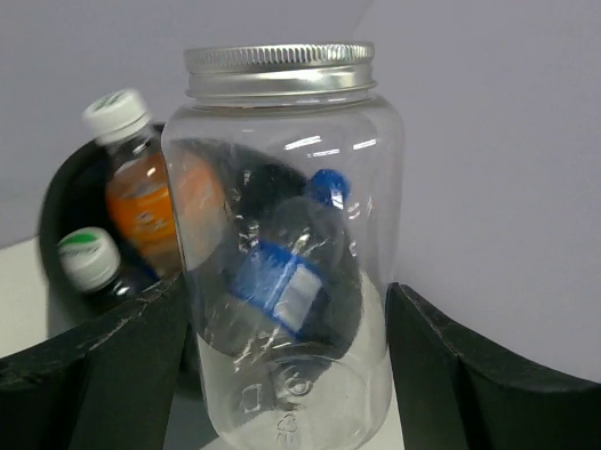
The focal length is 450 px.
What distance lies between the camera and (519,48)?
520 millimetres

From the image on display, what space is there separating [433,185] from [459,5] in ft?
0.747

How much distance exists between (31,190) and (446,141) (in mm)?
490

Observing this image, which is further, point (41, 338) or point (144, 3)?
point (41, 338)

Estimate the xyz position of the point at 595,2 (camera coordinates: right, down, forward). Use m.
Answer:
(0.307, -0.231, 0.466)

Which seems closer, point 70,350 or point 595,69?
point 70,350

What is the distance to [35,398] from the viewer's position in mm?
63

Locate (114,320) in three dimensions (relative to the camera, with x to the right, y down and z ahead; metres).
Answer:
(-0.043, 0.022, 0.104)

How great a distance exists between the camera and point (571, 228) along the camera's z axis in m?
0.544

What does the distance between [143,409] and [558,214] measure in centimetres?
57.2

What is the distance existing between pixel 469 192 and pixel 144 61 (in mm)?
431

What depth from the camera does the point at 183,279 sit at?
0.143 m

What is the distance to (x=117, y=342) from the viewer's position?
0.091 m

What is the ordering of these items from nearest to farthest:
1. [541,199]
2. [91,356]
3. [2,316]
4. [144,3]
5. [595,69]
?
1. [91,356]
2. [144,3]
3. [2,316]
4. [595,69]
5. [541,199]

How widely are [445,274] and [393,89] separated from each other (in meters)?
0.277

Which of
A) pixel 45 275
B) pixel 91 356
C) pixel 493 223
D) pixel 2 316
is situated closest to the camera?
pixel 91 356

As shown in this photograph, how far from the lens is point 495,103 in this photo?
1.814ft

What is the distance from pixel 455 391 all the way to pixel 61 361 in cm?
7.0

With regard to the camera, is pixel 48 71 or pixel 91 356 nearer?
pixel 91 356

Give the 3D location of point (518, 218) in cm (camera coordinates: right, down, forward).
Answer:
(28.3, -0.8, 57.8)

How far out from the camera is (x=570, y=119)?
0.511m

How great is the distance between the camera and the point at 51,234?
0.225 meters

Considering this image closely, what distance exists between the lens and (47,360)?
3.12 inches
